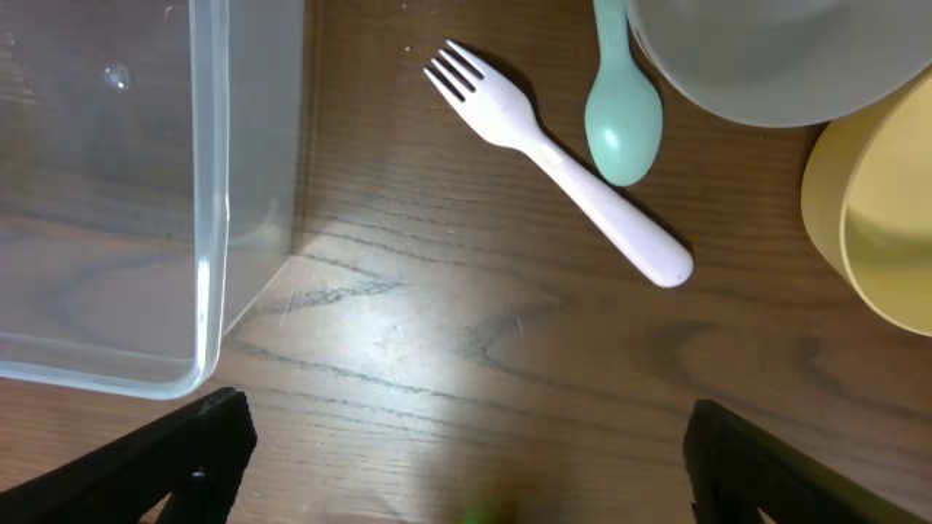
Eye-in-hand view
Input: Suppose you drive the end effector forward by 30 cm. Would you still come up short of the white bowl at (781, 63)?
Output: Nope
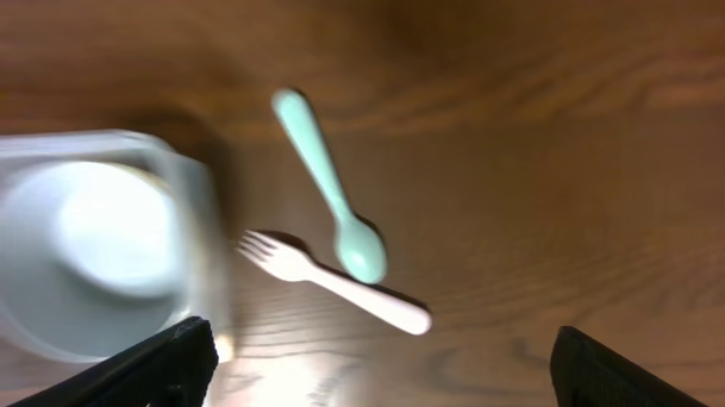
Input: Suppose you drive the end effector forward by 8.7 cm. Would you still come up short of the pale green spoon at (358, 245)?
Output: Yep
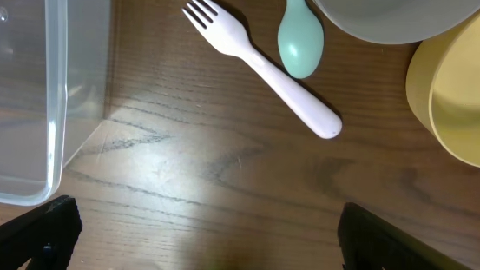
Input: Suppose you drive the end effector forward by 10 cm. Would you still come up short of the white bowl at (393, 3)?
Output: Yep
